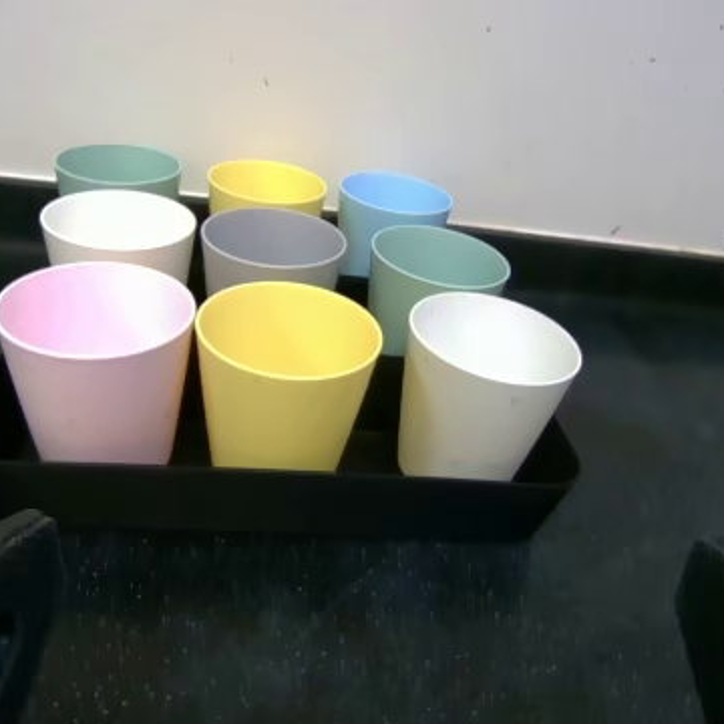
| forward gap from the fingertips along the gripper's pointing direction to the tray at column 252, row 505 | 141 mm |
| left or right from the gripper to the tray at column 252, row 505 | left |
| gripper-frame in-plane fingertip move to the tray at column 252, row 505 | left: 44 mm, down: 98 mm |
